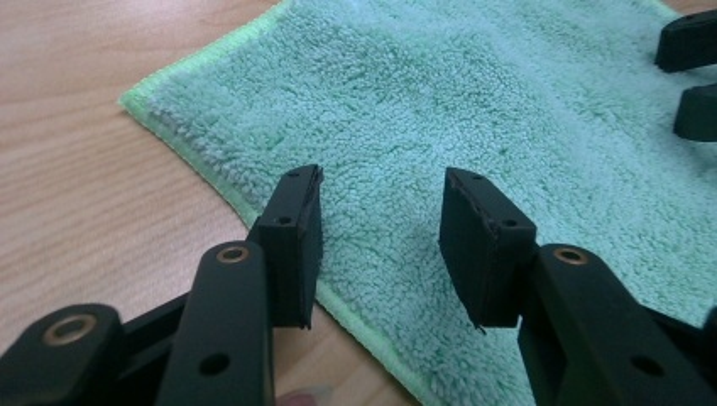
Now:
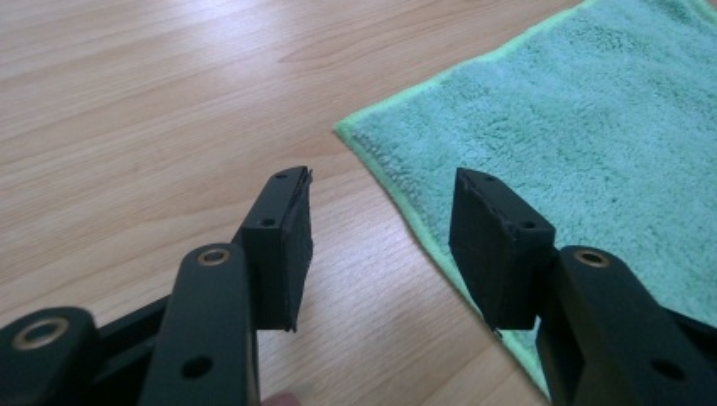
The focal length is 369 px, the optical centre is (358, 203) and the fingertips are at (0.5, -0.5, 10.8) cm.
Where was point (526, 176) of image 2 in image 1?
[398, 137]
